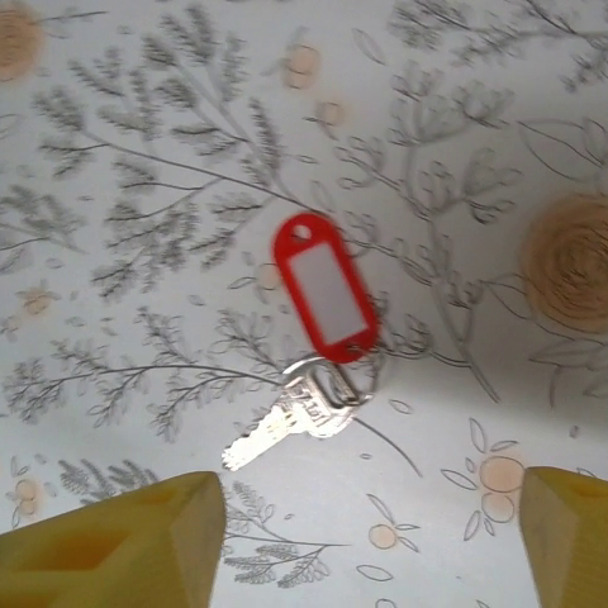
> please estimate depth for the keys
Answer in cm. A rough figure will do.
16 cm
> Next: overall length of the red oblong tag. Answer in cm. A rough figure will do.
5 cm
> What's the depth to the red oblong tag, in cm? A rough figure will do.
15 cm
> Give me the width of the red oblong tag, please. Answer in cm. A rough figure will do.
2 cm
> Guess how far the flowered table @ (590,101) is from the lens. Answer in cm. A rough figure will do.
14 cm
